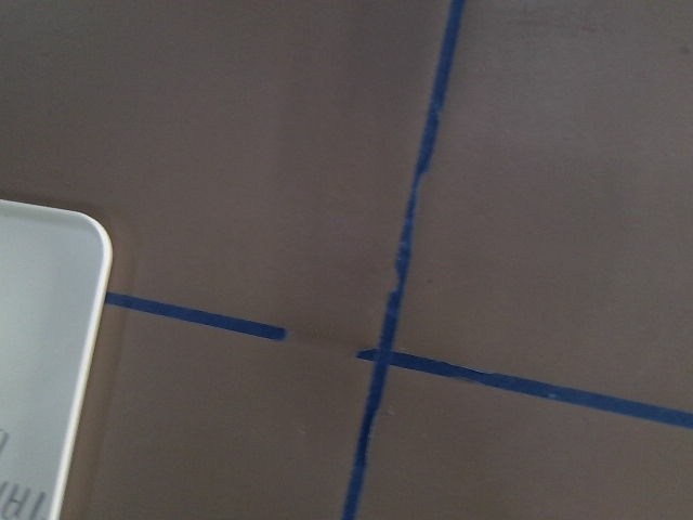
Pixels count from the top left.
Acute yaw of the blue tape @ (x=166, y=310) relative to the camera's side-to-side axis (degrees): 11
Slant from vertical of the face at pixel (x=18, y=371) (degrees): 90
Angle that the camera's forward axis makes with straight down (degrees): 11
